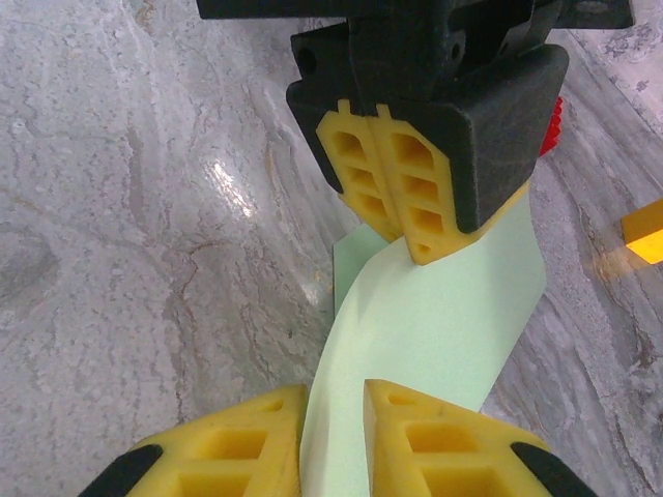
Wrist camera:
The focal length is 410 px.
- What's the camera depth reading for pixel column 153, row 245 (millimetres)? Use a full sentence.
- The range from the camera to pixel column 153, row 245 is 147 millimeters.
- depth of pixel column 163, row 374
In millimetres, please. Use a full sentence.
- Pixel column 163, row 374 has a depth from the camera of 130 millimeters.
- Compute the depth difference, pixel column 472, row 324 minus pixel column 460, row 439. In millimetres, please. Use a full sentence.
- Behind pixel column 460, row 439, at a greater camera distance, sits pixel column 472, row 324, by 105 millimeters.
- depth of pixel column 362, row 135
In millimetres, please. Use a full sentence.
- Pixel column 362, row 135 is at a depth of 99 millimeters.
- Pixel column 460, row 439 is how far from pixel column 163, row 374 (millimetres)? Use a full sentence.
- Measured point to point, pixel column 163, row 374 and pixel column 460, row 439 are 97 millimeters apart.
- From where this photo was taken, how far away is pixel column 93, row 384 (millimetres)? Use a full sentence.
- The distance from the camera to pixel column 93, row 384 comes out to 120 millimeters.
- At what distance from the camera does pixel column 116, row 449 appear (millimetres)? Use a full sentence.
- From the lens, pixel column 116, row 449 is about 116 millimeters away.
